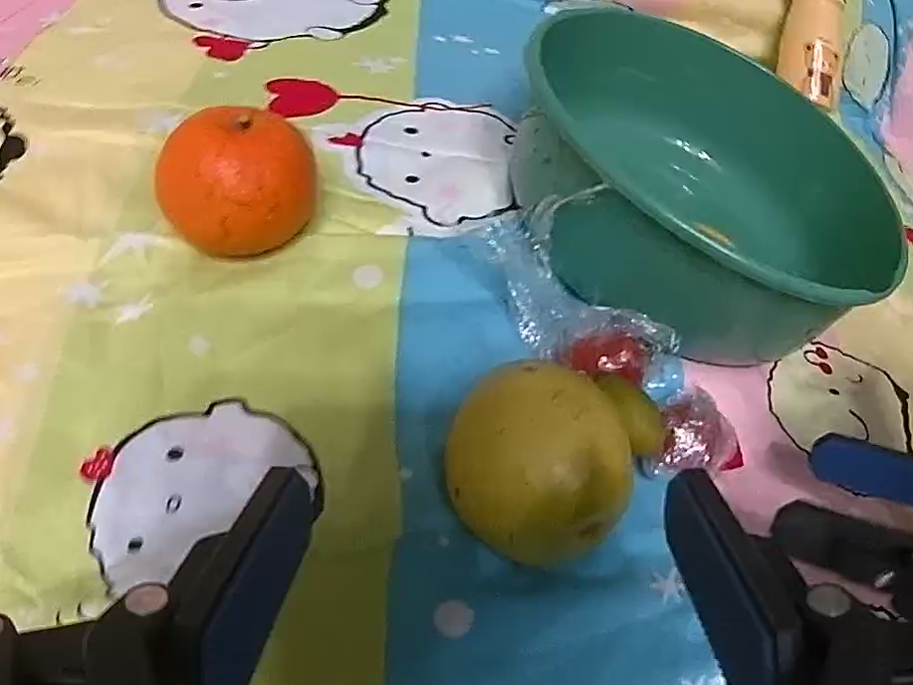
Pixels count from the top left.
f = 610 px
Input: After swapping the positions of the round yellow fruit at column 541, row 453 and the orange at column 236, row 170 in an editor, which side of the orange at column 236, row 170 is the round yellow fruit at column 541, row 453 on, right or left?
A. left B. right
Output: A. left
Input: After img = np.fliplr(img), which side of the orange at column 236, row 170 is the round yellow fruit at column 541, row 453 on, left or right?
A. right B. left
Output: B. left
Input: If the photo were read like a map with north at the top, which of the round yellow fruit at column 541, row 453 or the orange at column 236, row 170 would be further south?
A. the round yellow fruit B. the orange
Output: A. the round yellow fruit
